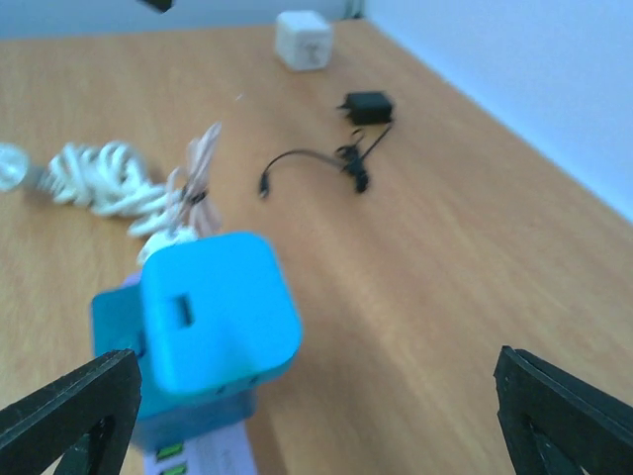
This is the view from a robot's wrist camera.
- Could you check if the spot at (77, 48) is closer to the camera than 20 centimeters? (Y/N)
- N.
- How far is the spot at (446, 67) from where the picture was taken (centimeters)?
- I'd estimate 59.9 centimeters.
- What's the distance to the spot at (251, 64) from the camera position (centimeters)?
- Depth: 52.1 centimeters.
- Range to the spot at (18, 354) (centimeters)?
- 23.4 centimeters from the camera.
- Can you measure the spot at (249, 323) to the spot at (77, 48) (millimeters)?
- Roughly 509 millimeters in a straight line.
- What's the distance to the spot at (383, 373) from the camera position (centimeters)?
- 25.9 centimeters or so.
